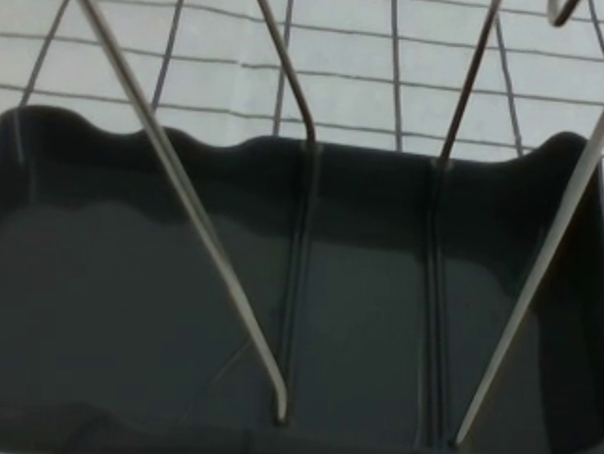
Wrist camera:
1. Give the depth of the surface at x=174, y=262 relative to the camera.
~38.0 cm
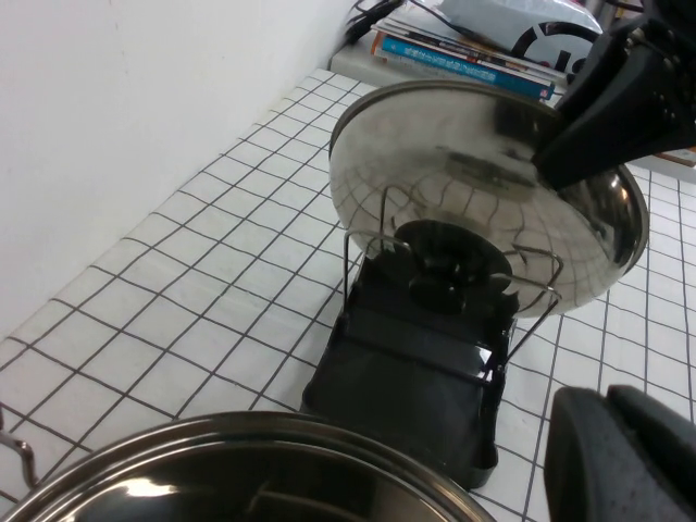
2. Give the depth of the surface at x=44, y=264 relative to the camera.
~50.8 cm
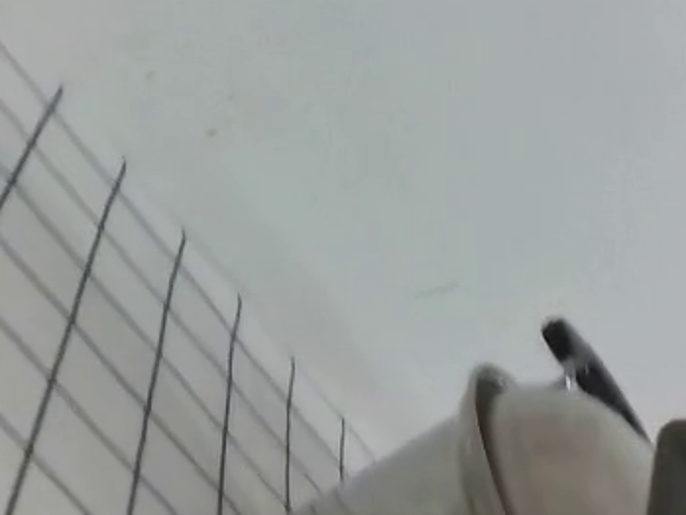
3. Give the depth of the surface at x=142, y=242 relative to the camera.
~56.2 cm
